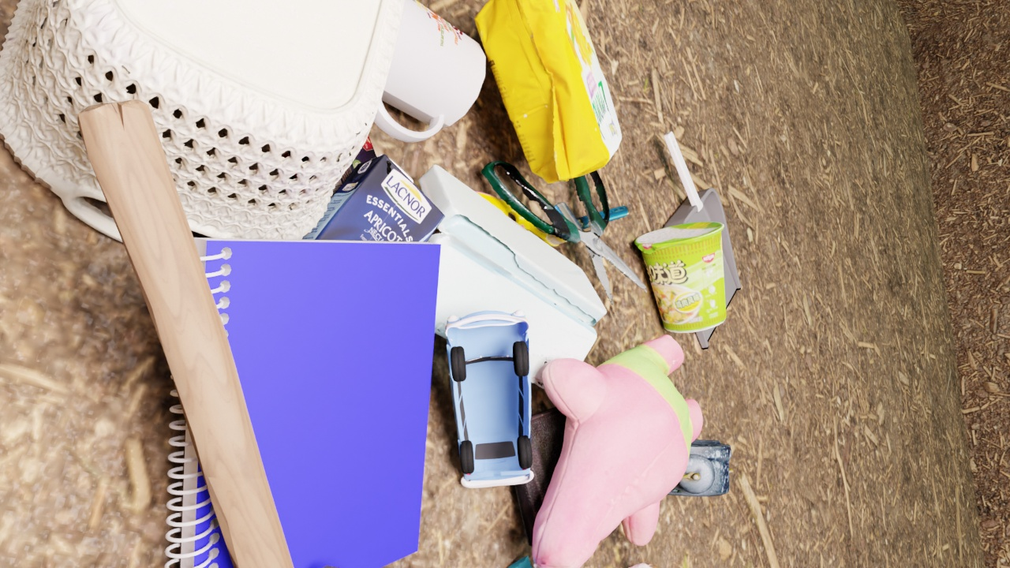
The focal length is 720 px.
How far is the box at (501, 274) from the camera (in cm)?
58.2
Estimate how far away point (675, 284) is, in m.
0.766
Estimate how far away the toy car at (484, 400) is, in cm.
52.0
